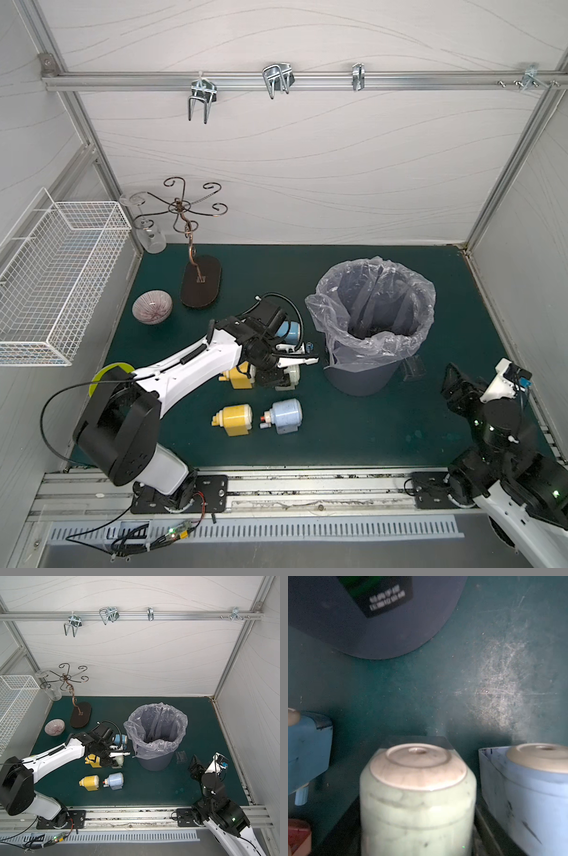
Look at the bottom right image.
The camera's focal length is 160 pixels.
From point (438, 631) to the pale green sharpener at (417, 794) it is 16 cm.
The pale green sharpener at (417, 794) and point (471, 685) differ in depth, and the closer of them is the pale green sharpener at (417, 794).
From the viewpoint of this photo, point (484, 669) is 17 cm away.
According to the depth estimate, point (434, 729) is 17 cm from the camera.
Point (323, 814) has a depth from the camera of 18 cm.
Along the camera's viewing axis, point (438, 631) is 17 cm out.
